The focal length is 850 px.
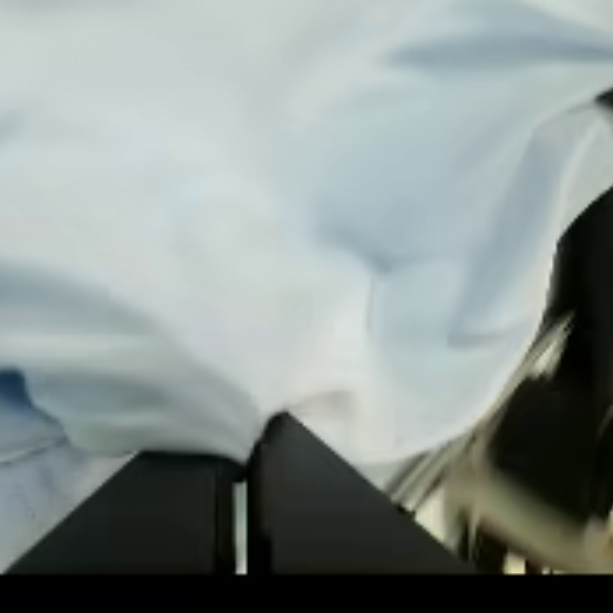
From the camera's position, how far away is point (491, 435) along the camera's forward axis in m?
0.62

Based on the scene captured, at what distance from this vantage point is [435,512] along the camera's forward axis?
1.949ft

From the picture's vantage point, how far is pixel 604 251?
27.16 inches

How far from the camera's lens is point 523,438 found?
60.8 cm

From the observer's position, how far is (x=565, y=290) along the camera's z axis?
0.73 metres

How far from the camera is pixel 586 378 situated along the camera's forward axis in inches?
28.94

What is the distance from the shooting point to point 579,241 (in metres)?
0.70

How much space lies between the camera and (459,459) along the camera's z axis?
1.961 feet
